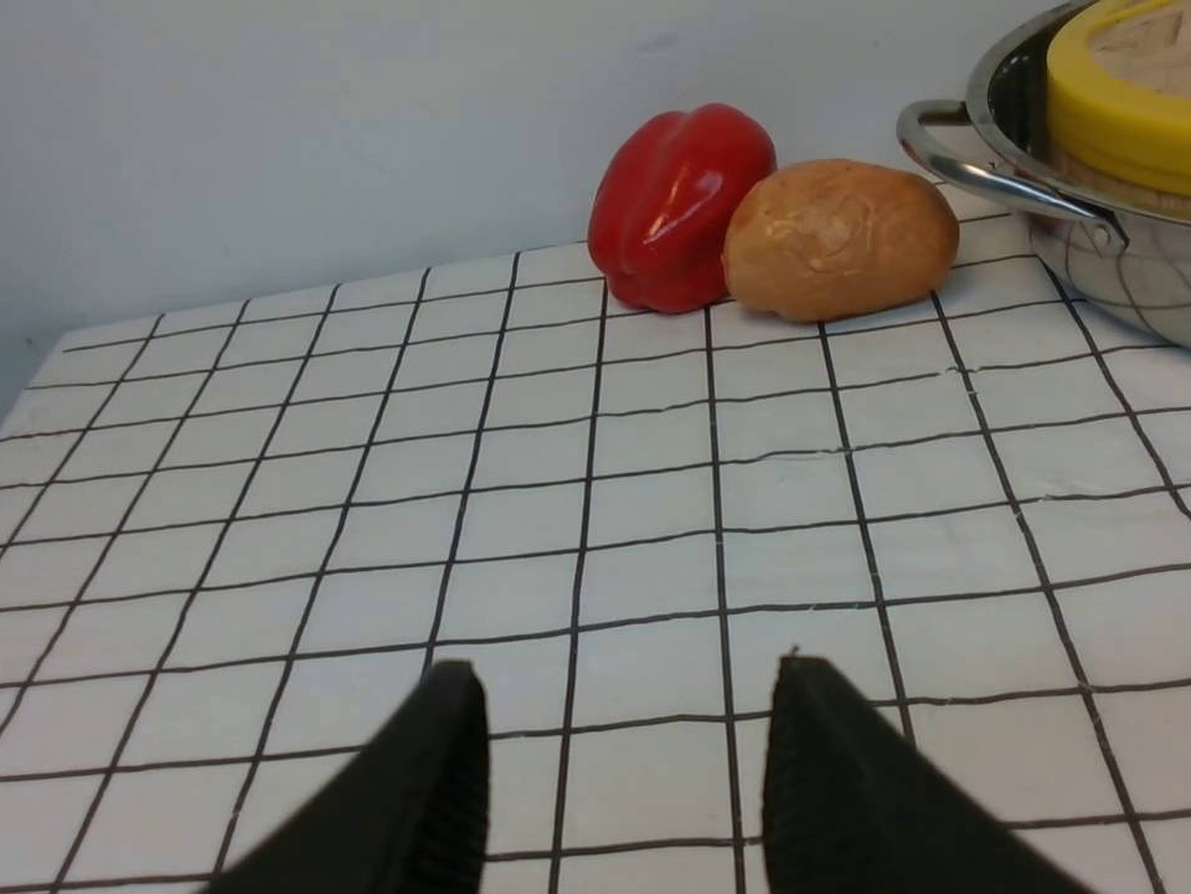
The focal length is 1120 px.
- How long is the pepper in actual size? Answer in cm. Answer in a sentence.
- The physical length of the pepper comes to roughly 8.9 cm.
- What is the depth value of the pepper? Answer in cm. Answer in a sentence.
- The depth of the pepper is 45.3 cm.
